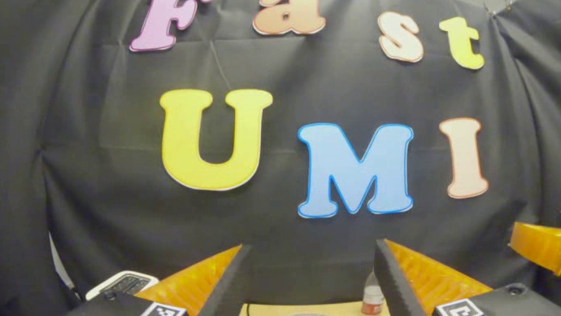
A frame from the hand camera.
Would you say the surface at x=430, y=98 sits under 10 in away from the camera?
No
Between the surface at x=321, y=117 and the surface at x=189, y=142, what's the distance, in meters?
0.400 m
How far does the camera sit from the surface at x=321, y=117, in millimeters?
756 mm
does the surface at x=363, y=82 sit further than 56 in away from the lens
No
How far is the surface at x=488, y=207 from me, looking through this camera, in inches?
27.3 in
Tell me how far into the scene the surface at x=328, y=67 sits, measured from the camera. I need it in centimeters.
76.5 cm
